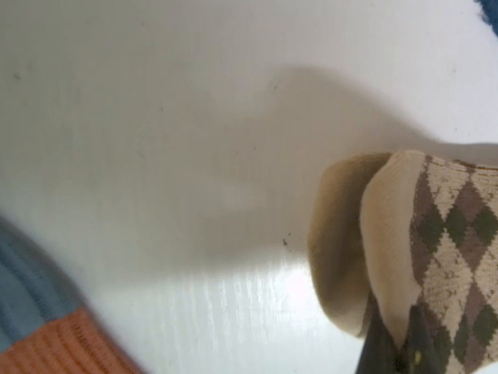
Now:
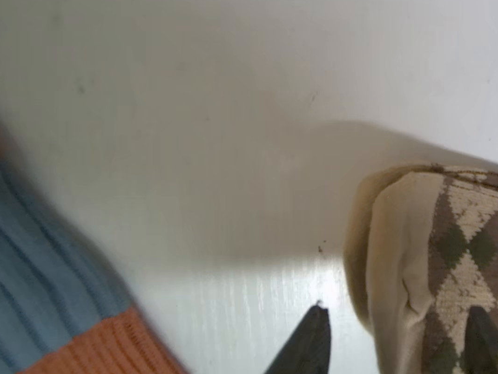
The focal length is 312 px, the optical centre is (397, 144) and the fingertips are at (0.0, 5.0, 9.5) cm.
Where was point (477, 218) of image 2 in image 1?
[449, 195]
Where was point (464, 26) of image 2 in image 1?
[429, 16]
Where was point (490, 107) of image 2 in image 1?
[456, 96]
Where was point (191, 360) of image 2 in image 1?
[149, 361]
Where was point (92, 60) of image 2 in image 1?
[27, 45]
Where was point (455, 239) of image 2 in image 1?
[434, 219]
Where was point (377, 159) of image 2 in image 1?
[341, 148]
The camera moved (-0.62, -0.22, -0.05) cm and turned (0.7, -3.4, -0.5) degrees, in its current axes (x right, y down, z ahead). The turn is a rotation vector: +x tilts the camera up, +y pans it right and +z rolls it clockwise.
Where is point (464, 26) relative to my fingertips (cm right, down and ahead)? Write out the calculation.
Match in image 1: (429, 16)
Lens distortion: small
With the camera's turn undone = (429, 16) rotated by (-0.7, 3.4, 0.5) degrees = (449, 20)
Shift in x = 449 - 464 = -15 px
Pixels from centre = 449 - 397 = 52 px
Depth = (focal length * move right - pixels from centre * move ahead) / shift = (312 * (-0.62) - 52 * (-0.05)) / (-15) = (-193.44 - (-2.6)) / (-15) = -190.84 / (-15) = 12.7 cm
Right of the camera ~ 2.7 cm
Down from the camera ~ -4.5 cm
From the fingertips = (right, down, depth) - fingertips = (2.7, -4.5, 12.7) - (0.0, 5.0, 9.5) = (2.7, -9.5, 3.2) cm
Between the fingers? no
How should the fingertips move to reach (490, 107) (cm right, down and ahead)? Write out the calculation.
Match in image 1: (456, 96)
Lens distortion: small
With the camera's turn undone = (456, 96) rotated by (-0.7, 3.4, 0.5) degrees = (476, 100)
Shift in x = 476 - 490 = -14 px
Pixels from centre = 476 - 397 = 79 px
Depth = (focal length * move right - pixels from centre * move ahead) / shift = (312 * (-0.62) - 79 * (-0.05)) / (-14) = (-193.44 - (-3.95)) / (-14) = -189.49 / (-14) = 13.5 cm
Right of the camera = (x - centre x) * depth / focal length = (490 - 397) * 13.5 / 312 = 4.0 cm
Down from the camera = (y - centre y) * depth / focal length = (107 - 144) * 13.5 / 312 = -1.6 cm
From the fingertips = (right, down, depth) - fingertips = (4.0, -1.6, 13.5) - (0.0, 5.0, 9.5) = (4.0, -6.6, 4.0) cm
Between the fingers? no
